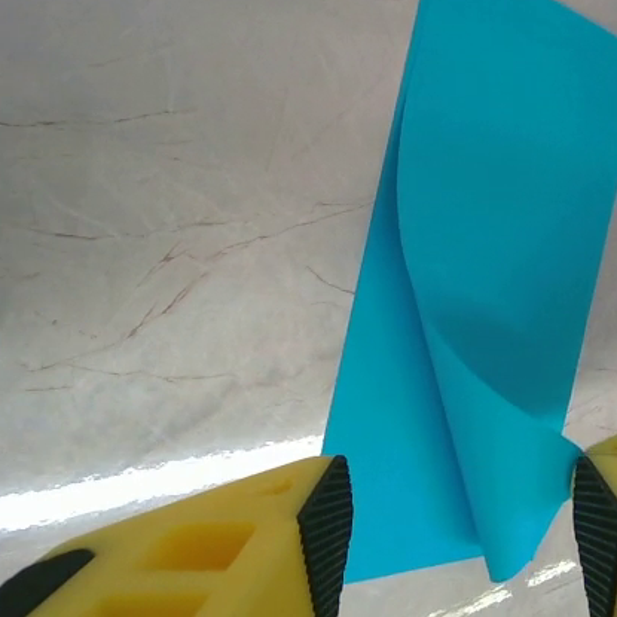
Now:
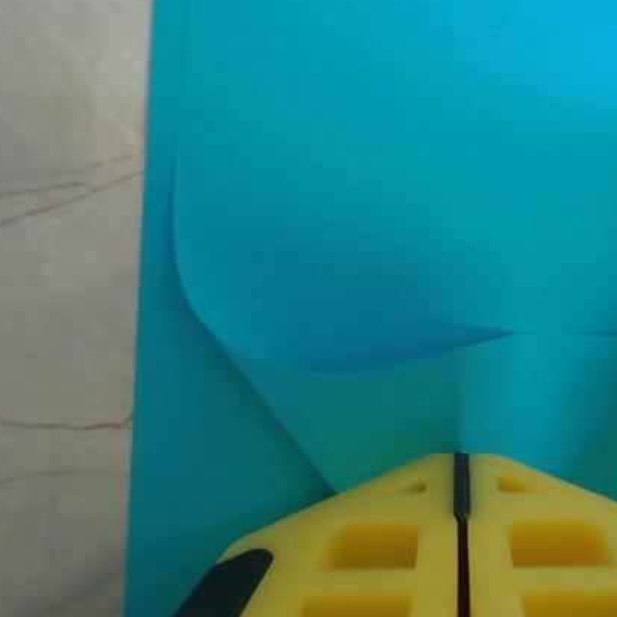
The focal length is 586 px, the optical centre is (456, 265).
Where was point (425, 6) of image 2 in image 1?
[480, 150]
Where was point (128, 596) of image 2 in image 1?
[347, 367]
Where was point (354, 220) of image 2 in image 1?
[444, 232]
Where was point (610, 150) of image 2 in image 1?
[564, 216]
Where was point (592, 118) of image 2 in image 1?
[555, 199]
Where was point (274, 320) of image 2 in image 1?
[411, 267]
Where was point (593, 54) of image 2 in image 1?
[556, 170]
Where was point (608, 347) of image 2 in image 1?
[561, 320]
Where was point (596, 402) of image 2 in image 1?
[554, 349]
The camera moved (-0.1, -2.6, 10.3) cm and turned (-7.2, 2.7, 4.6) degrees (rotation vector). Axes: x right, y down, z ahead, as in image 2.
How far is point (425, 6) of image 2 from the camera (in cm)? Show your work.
Match in image 1: (480, 150)
Lens distortion: small
With the camera's turn undone = (480, 150) rotated by (7.2, -2.7, -4.6) degrees = (440, 71)
Shift in y = 71 - 6 = 65 px
Pixels from centre = 71 - 265 = -194 px
Depth = (focal length * move down - pixels from centre * move ahead) / shift = (586 * (-2.6) - (-194) * 10.3) / 65 = (-1523.6 - (-1998.2)) / 65 = 474.6 / 65 = 7.3 cm
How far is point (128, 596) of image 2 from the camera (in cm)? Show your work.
Match in image 1: (347, 367)
Lens distortion: small
With the camera's turn undone = (347, 367) rotated by (7.2, -2.7, -4.6) degrees = (326, 302)
Shift in y = 302 - 596 = -294 px
Pixels from centre = 302 - 265 = 37 px
Depth = (focal length * move down - pixels from centre * move ahead) / shift = (586 * (-2.6) - 37 * 10.3) / (-294) = (-1523.6 - 381.1) / (-294) = -1904.7 / (-294) = 6.5 cm
